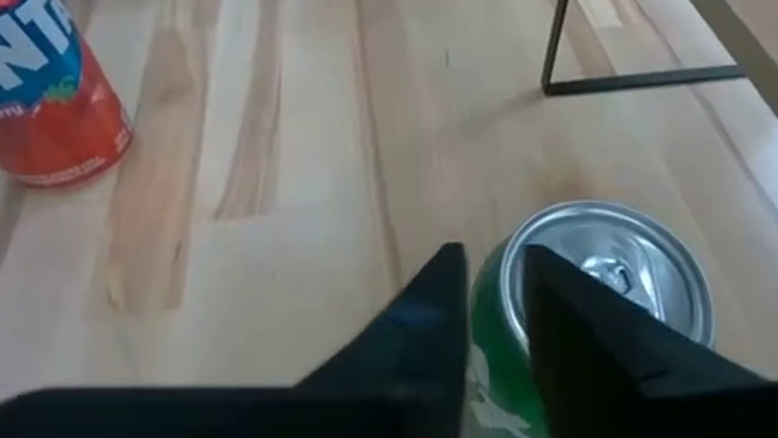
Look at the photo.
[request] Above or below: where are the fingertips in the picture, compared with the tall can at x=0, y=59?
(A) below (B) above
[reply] (A) below
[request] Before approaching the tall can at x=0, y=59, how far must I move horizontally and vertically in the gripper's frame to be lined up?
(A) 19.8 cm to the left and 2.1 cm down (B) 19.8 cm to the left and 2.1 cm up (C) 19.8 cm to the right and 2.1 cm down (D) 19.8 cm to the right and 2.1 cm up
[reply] (B) 19.8 cm to the left and 2.1 cm up
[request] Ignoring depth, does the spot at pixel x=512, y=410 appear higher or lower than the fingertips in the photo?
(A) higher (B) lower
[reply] (B) lower
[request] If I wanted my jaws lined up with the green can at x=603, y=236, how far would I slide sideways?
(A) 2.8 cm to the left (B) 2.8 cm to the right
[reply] (B) 2.8 cm to the right
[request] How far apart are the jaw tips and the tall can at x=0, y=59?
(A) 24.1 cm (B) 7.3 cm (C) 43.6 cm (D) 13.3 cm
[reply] (A) 24.1 cm
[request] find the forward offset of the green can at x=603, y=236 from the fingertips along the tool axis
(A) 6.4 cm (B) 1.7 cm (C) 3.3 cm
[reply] (C) 3.3 cm
